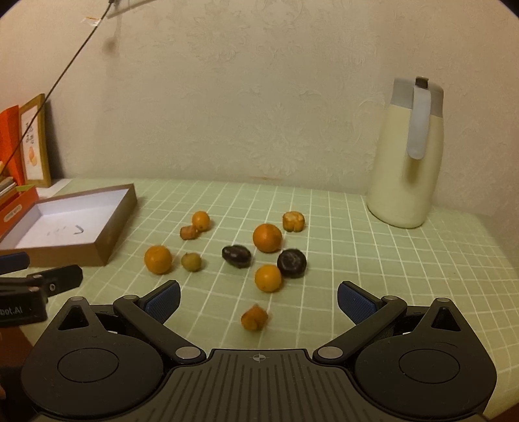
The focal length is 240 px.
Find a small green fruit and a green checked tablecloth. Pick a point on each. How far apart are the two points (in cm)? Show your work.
Small green fruit: at (190, 261), depth ≈ 31.7 cm
Green checked tablecloth: at (356, 259), depth ≈ 34.2 cm
Offset in the image plane ≈ 23.9 cm
Depth offset = 34.2 - 31.7 = 2.5 cm
Distance = √(offset in the image plane² + depth offset²) = √(23.9² + 2.5²) = 24.0 cm
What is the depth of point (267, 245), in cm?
34.5
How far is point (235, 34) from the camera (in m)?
0.395
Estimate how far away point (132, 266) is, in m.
0.329
